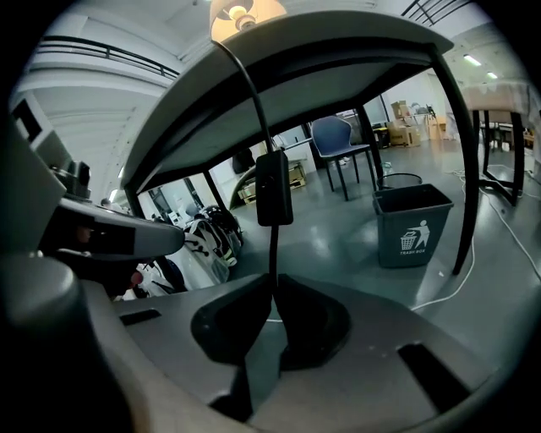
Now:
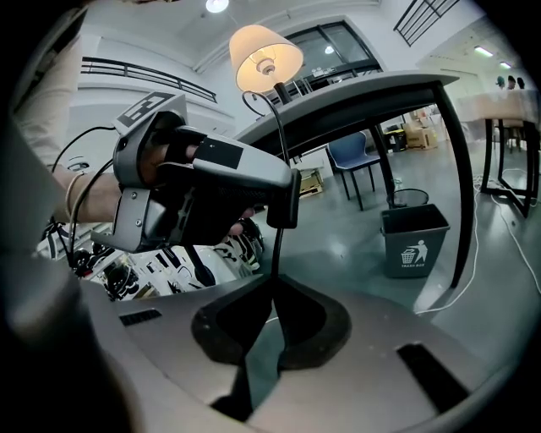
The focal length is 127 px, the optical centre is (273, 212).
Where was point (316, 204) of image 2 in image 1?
[299, 196]
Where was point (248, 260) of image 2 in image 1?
[224, 254]
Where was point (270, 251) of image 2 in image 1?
[251, 246]
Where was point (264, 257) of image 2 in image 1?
[242, 252]
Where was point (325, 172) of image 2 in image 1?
[308, 166]
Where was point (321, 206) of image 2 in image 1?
[304, 199]
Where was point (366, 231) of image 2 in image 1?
[353, 221]
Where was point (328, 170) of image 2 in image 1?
[311, 164]
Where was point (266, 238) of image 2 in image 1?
[247, 231]
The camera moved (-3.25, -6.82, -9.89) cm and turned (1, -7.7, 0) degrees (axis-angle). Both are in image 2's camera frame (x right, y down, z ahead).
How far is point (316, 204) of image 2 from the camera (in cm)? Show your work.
Same point in image 1: (299, 196)
Lens distortion: small
Without the rotation = (299, 196) rotated by (-1, 7.7, 0) degrees = (317, 198)
Shift in y = 198 − 204 = -6 px, too small to triangulate
Depth ≈ 170.1 cm
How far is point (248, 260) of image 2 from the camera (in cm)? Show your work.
Same point in image 1: (224, 254)
Lens distortion: small
Without the rotation = (224, 254) rotated by (-1, 7.7, 0) degrees = (243, 255)
Shift in x = 243 − 248 = -5 px, too small to triangulate
Depth ≈ 96.0 cm
